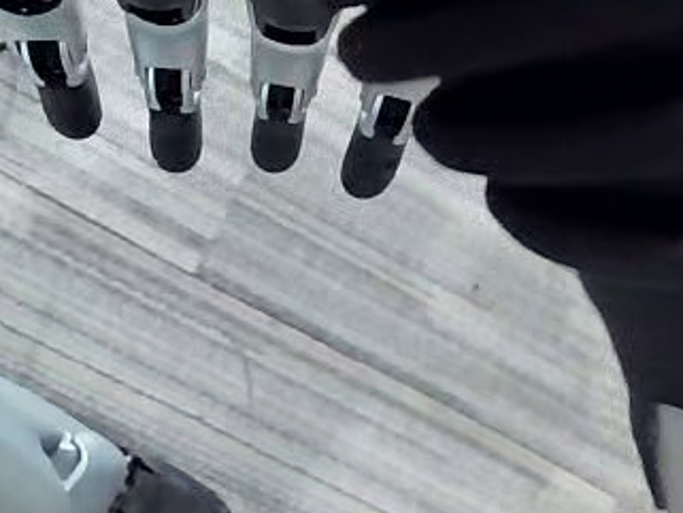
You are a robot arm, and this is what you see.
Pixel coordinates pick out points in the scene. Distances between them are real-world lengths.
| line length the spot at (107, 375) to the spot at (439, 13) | 49.4 centimetres. |
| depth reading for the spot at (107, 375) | 50.5 centimetres. |
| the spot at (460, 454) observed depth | 57.0 centimetres. |
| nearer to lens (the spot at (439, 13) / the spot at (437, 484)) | The spot at (439, 13). |
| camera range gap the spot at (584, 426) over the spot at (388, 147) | 42.6 centimetres. |
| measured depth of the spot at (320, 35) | 14.9 centimetres. |
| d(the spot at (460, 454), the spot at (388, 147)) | 45.0 centimetres. |
